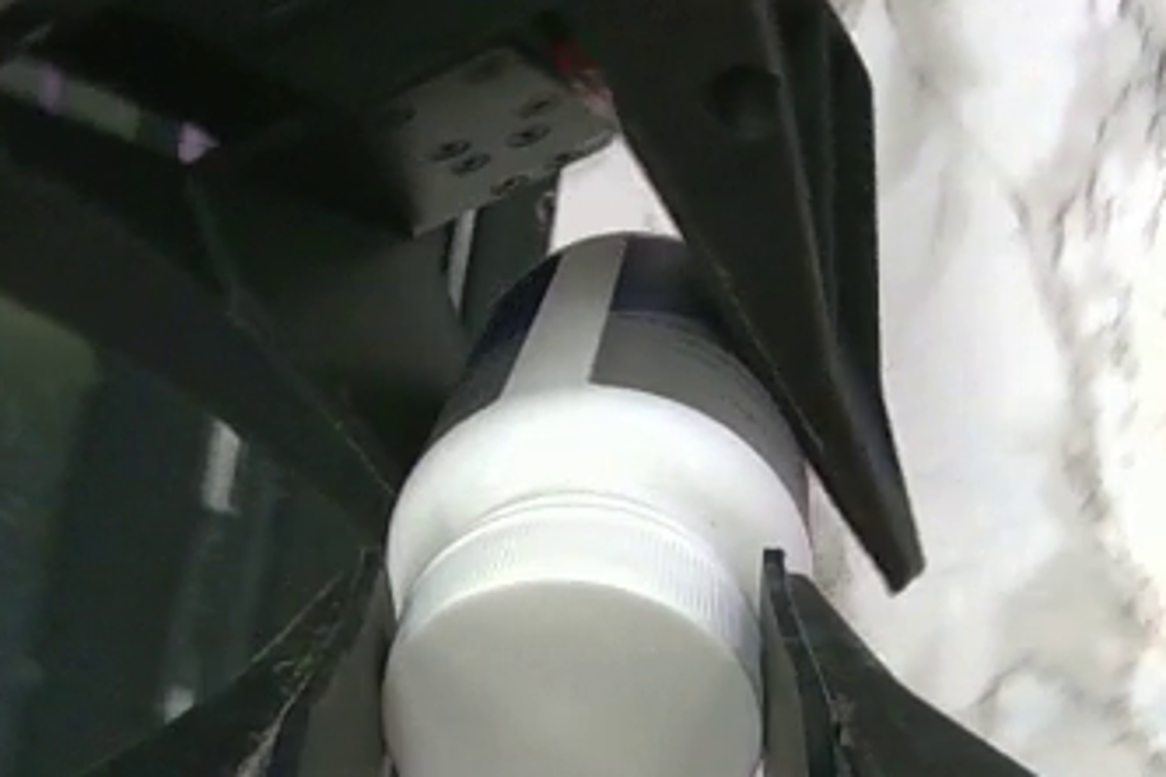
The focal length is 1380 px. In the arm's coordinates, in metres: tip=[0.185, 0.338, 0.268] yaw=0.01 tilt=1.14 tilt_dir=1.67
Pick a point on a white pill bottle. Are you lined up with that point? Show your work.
White pill bottle: at (600, 495)
Spot straight below the gripper: (800, 721)
Gap right in the picture: about 0.005 m (as if seen from straight overhead; perspective puts the point's pixel left of the landing spot)
Gap up in the picture: about 0.010 m
Picture right, in the arm's axes = (cos(yaw), sin(yaw)) = (cos(0.01), sin(0.01)) = (1.000, 0.010)
Picture up, in the arm's axes = (-sin(yaw), cos(yaw)) = (-0.010, 1.000)
Move = gap right * picture right + gap up * picture up = 0.005 * (1.000, 0.010) + 0.010 * (-0.010, 1.000) = (0.005, 0.010) m
Target = tip + move = (0.185, 0.338) + (0.005, 0.010) = (0.190, 0.348) m
Length of the move = sqrt(0.005^2 + 0.010^2) = 0.011 m
Lined up (within 0.02 m)? 0.011 < 0.02, so yes
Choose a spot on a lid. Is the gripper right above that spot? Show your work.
Lid: at (575, 649)
Spot straight below the gripper: (800, 721)
Gap right in the picture: about 0.003 m
Gap up in the picture: about -0.006 m (as if seen from straight overhead; perspective puts the point's pixel above the landing spot)
Picture right, in the arm's axes = (cos(yaw), sin(yaw)) = (cos(0.01), sin(0.01)) = (1.000, 0.010)
Picture up, in the arm's axes = (-sin(yaw), cos(yaw)) = (-0.010, 1.000)
Move = gap right * picture right + gap up * picture up = 0.003 * (1.000, 0.010) + (-0.006) * (-0.010, 1.000) = (0.003, -0.006) m
Target = tip + move = (0.185, 0.338) + (0.003, -0.006) = (0.188, 0.332) m
Length of the move = sqrt(0.003^2 + (-0.006)^2) = 0.007 m
Lined up (within 0.02 m)? 0.007 < 0.02, so yes
